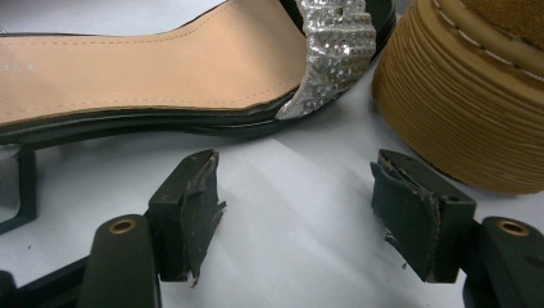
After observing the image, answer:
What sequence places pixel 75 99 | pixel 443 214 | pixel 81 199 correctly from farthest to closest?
pixel 81 199, pixel 75 99, pixel 443 214

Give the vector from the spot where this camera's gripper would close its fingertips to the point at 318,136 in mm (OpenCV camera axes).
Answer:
(12, -14, 10)

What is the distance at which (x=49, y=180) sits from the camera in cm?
11.4

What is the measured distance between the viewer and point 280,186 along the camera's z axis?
0.111m

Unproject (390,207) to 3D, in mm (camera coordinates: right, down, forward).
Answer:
(34, 15, 80)

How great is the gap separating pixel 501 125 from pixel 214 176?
0.282 ft

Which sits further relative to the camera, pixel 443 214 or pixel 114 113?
pixel 114 113

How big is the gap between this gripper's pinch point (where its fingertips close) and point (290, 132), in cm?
1.9

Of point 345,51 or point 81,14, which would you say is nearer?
point 345,51

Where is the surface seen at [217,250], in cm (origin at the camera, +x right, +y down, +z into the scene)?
(-1.9, 3.4, 9.9)

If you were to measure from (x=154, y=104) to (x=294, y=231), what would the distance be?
6.6 centimetres

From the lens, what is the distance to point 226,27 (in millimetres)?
136

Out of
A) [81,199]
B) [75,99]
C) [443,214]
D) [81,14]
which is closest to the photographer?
[443,214]

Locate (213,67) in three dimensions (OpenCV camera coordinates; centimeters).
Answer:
(-2.5, -3.7, 11.8)

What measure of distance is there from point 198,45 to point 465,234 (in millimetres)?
120

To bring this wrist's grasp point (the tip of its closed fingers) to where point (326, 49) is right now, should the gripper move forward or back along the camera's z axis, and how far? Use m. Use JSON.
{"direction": "back", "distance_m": 0.022}

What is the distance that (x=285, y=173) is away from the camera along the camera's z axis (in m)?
0.113

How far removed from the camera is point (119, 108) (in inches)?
3.51

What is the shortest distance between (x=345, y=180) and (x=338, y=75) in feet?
0.134

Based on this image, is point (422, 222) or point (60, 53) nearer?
point (422, 222)

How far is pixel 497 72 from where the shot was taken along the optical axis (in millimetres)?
77

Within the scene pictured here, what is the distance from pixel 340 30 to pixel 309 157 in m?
0.050

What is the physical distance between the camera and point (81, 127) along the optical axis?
0.085 meters

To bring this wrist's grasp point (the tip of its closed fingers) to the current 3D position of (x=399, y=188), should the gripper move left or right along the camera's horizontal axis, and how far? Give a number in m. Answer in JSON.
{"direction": "right", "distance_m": 0.025}

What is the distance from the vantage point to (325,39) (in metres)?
0.090

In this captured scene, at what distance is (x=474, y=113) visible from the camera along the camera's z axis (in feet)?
0.274

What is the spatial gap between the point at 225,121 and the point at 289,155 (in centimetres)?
3.1
